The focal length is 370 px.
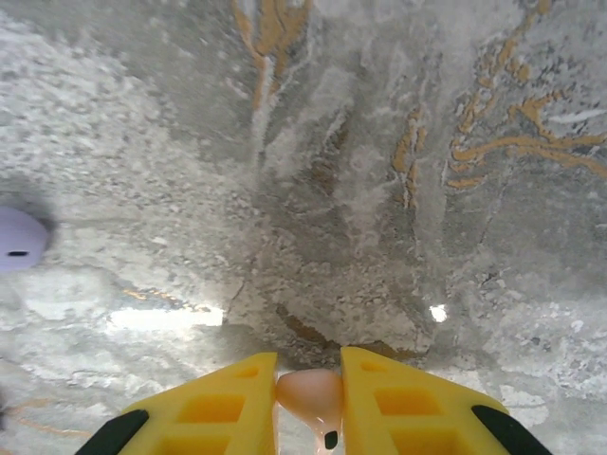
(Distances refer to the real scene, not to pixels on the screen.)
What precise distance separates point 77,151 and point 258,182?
0.041 metres

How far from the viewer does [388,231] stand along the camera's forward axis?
0.085 meters

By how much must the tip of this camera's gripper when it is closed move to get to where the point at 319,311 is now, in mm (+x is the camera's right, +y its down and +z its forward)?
(2, -15, -1)

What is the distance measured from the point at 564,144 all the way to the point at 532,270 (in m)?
0.029

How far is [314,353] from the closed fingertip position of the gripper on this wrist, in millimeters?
4

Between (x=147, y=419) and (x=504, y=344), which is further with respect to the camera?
(x=504, y=344)

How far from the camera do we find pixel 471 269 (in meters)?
0.087

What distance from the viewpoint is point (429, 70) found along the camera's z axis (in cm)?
7.3

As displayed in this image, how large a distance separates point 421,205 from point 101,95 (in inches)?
2.86

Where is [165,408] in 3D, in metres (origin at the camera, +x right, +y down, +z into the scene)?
(-0.025, 0.032, 0.065)

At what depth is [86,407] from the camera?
0.106 metres

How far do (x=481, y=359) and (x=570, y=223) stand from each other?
4.0 cm

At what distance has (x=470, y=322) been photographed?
0.091 m

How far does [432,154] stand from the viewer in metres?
0.079

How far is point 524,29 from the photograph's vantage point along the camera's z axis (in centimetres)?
7.0

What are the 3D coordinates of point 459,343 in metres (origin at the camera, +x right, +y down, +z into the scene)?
(0.039, 0.030, 0.093)

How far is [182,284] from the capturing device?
0.091 m

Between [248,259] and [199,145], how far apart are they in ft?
0.093

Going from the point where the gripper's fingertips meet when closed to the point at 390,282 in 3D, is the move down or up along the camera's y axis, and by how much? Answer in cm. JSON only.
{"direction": "up", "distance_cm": 2.2}

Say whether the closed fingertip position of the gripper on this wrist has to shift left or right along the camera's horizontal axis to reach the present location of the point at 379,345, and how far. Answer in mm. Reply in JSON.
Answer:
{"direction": "right", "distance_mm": 18}

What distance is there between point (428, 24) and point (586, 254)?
62 mm

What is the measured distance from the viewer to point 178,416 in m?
0.064

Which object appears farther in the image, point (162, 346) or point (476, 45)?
point (162, 346)

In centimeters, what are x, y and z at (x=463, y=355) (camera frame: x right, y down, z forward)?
(4.0, 3.3, 9.4)

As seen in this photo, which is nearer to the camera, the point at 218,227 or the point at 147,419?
the point at 147,419
